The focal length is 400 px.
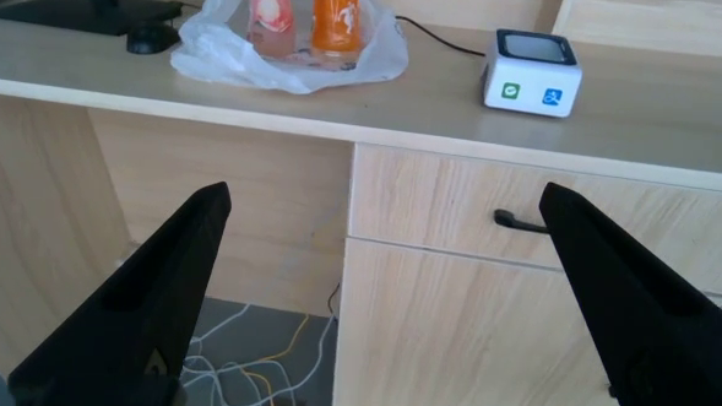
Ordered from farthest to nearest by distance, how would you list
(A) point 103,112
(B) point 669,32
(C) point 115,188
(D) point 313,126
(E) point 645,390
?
1. (C) point 115,188
2. (A) point 103,112
3. (B) point 669,32
4. (D) point 313,126
5. (E) point 645,390

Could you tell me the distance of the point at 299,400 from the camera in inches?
45.58

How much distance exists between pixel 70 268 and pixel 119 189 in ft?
0.817

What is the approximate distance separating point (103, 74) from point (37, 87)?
69 millimetres

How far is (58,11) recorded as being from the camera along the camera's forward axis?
0.680m

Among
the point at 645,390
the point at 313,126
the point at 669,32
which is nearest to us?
the point at 645,390

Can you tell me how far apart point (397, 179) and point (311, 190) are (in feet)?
2.136

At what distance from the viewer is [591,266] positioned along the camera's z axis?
0.341 ft

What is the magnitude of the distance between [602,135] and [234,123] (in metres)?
0.407

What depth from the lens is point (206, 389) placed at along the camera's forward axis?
1.173 m

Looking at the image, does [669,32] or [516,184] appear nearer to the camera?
[516,184]

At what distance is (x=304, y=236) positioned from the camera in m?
1.185

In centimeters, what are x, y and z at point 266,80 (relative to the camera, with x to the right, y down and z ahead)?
(-9.8, -12.8, 42.8)

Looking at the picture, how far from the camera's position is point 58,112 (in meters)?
0.951

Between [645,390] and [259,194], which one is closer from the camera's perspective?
[645,390]

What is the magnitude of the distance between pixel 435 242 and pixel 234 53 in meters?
0.316

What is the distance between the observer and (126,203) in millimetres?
1216

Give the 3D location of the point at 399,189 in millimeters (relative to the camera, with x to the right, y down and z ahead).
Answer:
(45, -14, 466)

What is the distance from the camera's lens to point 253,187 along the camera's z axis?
111.3cm

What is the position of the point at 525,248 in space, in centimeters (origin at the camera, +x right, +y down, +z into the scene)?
(19.9, 5.5, 48.7)

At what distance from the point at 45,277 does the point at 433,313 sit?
0.994m

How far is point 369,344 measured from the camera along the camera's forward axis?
2.097 ft

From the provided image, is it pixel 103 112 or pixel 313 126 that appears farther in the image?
pixel 103 112
